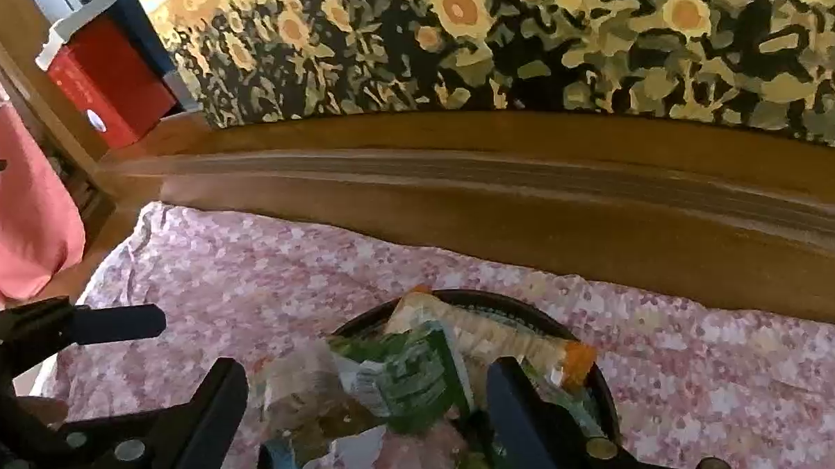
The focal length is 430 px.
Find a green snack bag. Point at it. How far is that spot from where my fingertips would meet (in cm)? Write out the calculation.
Where the fingertips would meet: at (372, 368), depth ~ 12.9 cm
Green snack bag: at (408, 376), depth ~ 15.4 cm
Ahead = object depth - fingertip depth = 15.4 - 12.9 = 2.5 cm
Right of the fingertips ~ 1.3 cm
Down from the fingertips ~ 1.0 cm
Straight-line distance = sqrt(ahead**2 + right**2 + down**2) = sqrt(2.5**2 + 1.3**2 + 1.0**2) = 3.0 cm
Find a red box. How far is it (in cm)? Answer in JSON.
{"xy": [87, 57], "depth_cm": 44.4}
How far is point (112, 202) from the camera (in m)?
0.711
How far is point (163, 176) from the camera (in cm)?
41.3
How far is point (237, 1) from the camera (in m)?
0.238
